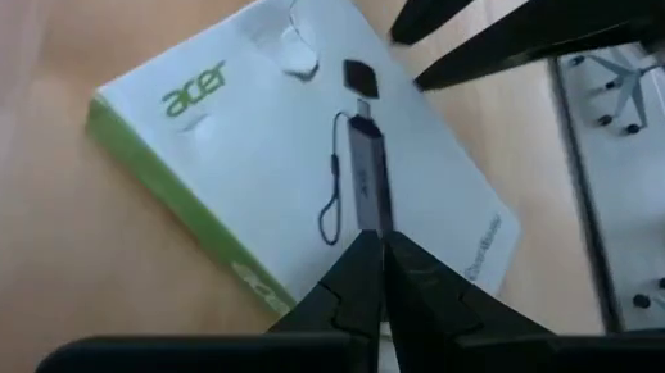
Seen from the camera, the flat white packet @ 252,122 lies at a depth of 10.5 centimetres.
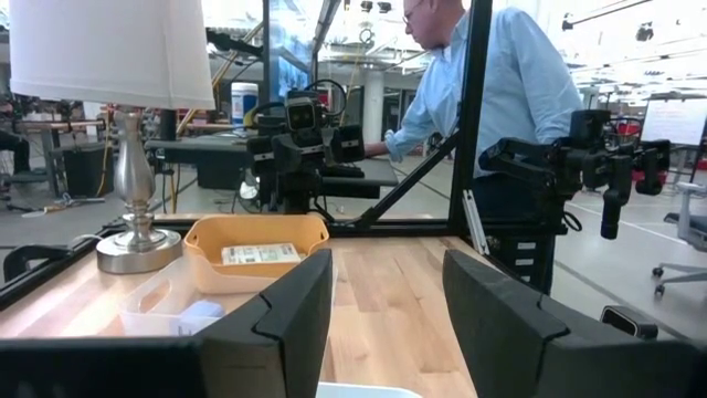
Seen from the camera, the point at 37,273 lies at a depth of 50.2 centimetres.
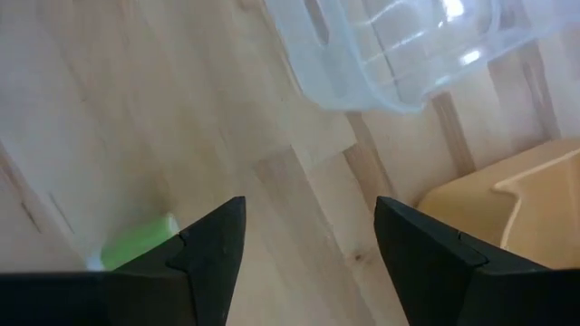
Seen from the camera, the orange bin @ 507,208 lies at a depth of 14.3 centimetres.
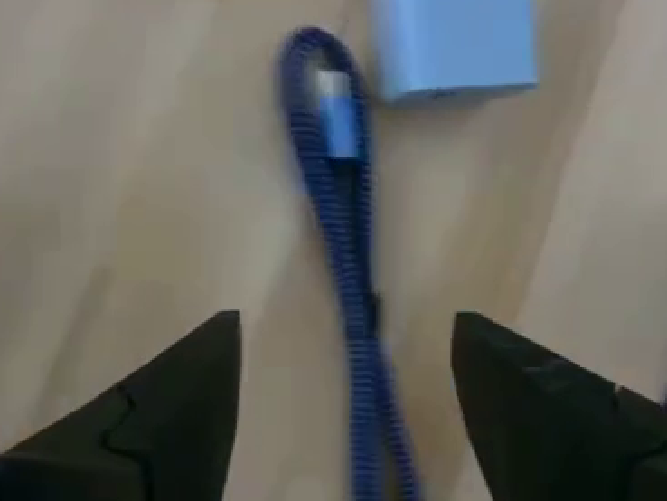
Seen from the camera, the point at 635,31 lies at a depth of 20.2 centimetres.
